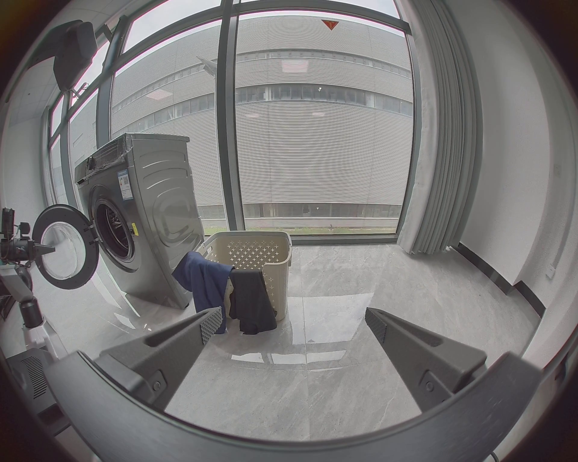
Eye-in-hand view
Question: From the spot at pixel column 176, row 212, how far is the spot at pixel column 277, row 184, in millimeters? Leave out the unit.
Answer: 742

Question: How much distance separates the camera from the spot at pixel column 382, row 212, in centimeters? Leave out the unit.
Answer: 127.5

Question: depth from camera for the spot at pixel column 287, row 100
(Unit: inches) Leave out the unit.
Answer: 35.9

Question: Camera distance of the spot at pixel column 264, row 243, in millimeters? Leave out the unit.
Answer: 747

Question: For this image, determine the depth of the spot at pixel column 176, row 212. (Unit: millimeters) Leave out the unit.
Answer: 646

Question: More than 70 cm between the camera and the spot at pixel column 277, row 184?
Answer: Yes

